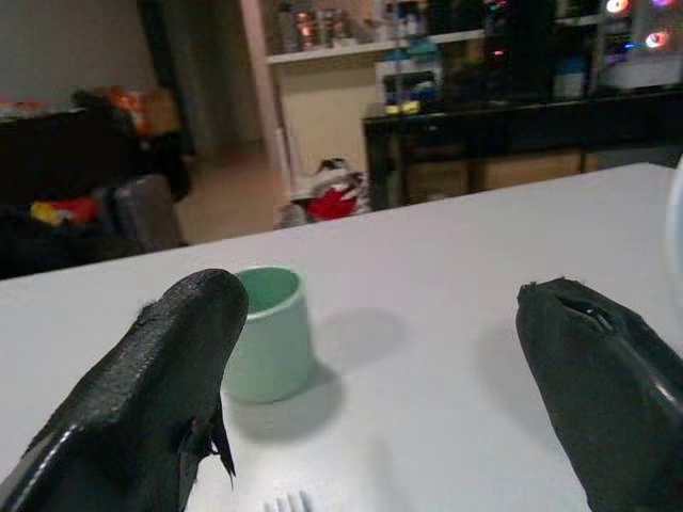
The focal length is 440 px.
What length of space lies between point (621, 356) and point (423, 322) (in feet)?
1.08

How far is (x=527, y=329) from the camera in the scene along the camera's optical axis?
9.4 centimetres

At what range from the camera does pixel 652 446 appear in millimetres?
62

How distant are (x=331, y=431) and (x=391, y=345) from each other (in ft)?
0.33

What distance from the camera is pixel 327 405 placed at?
0.32 m

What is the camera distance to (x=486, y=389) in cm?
31.2

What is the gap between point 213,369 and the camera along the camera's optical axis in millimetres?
83

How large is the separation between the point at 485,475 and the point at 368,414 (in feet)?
0.28

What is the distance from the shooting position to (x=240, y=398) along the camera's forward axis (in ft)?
1.06

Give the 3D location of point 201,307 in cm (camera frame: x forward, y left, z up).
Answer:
(7.8, 2.6, -0.9)

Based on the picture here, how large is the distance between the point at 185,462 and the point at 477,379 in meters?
0.29

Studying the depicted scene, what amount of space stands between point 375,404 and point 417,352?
66 mm

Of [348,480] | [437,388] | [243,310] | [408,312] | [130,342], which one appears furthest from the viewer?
[408,312]

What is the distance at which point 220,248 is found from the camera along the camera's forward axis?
2.106 ft

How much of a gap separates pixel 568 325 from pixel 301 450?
0.24m

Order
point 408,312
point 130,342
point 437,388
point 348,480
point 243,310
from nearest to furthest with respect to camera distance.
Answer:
point 130,342 → point 243,310 → point 348,480 → point 437,388 → point 408,312

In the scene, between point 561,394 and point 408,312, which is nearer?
point 561,394

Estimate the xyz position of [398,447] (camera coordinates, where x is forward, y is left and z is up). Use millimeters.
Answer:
(276, -34, -121)

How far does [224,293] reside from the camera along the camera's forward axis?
8.8 centimetres

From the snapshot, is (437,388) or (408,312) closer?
(437,388)

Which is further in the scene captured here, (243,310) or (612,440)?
(243,310)

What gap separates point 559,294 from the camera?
0.268 ft

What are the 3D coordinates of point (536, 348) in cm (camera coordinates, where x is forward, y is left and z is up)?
(9.0, -4.0, -1.9)
